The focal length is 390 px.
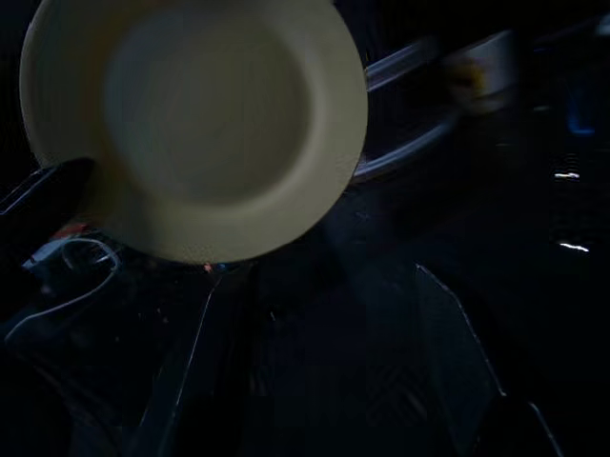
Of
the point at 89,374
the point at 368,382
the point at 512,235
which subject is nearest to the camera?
the point at 368,382

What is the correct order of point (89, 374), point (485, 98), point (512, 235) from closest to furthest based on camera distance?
point (512, 235) → point (89, 374) → point (485, 98)

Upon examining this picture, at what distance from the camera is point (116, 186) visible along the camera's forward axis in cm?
24.6

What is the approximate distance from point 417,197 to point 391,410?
0.727ft

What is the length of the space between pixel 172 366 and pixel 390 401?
12.4 cm

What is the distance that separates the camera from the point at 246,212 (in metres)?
0.256

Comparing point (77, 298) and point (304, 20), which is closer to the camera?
point (304, 20)

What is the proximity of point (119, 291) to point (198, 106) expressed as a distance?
0.350 metres

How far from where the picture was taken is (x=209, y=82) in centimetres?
25.2

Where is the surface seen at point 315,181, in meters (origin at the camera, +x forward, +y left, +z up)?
(0.259, -0.009, 0.026)

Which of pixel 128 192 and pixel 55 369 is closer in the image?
pixel 128 192

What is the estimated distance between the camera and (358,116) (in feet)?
0.845

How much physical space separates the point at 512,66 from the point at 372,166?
228 mm

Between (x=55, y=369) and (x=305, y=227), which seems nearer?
(x=305, y=227)

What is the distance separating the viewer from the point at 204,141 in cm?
25.2

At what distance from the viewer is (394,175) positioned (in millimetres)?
419

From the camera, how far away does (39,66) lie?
220mm

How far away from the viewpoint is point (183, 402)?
6.1 cm

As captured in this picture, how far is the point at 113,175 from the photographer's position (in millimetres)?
245

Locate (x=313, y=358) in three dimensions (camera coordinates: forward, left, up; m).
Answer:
(0.211, -0.006, -0.076)

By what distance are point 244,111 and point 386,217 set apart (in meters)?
0.152

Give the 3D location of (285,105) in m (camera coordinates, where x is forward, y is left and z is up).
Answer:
(0.262, 0.011, 0.078)

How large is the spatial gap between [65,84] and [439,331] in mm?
244
